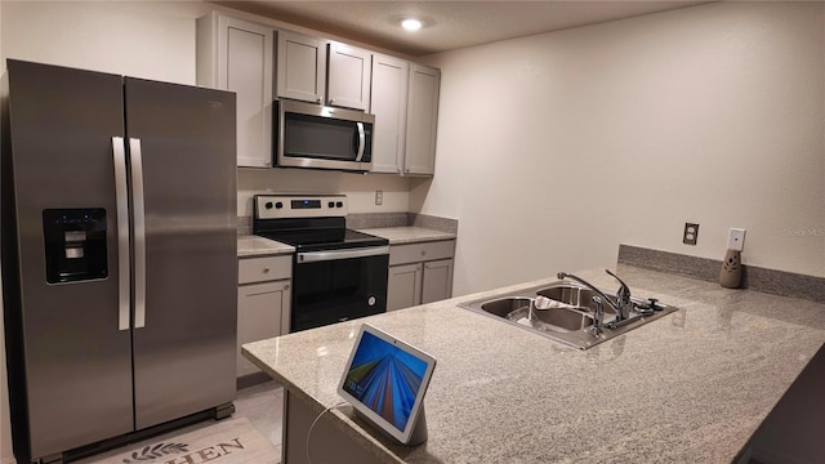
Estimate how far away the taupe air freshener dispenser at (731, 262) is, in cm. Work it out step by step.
Opposite edges: (734, 228), (730, 288)
Physical size ≈ 29.9 cm
Size in the image = √((734 - 730)² + (288 - 228)²) = 60 px
Focal length ≈ 480 px
Distance from the camera = focal length × physical size / size in the image = 480 × 29.9 / 60 = 239.2 cm
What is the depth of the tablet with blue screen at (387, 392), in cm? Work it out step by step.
Opposite edges: (337, 390), (427, 433)
Physical size ≈ 20.0 cm
Size in the image = √((427 - 337)² + (433 - 390)²) = 100 px
Distance from the camera = focal length × physical size / size in the image = 480 × 20.0 / 100 = 96.0 cm
